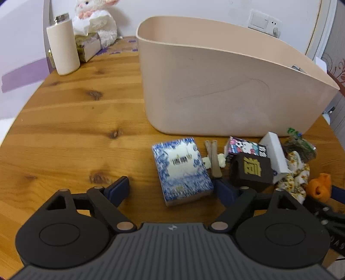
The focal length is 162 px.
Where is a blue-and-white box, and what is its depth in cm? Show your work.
Location: (182, 170)
Edge pixels: (159, 176), (204, 165)
Span in the image = √((204 - 159)² + (176 - 165)²) = 46 px
Real span ≈ 4.7 cm
Distance from the camera = focal length × real span / span in the image = 162 × 4.7 / 46 = 16.6 cm
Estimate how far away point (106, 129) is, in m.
0.211
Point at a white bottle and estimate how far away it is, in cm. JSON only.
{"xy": [63, 47], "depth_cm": 26.1}
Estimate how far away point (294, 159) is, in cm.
16.3
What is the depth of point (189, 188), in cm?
14.4
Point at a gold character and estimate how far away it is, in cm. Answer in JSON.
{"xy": [251, 170], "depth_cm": 14.8}
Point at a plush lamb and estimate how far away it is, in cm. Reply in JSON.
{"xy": [95, 23], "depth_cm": 34.4}
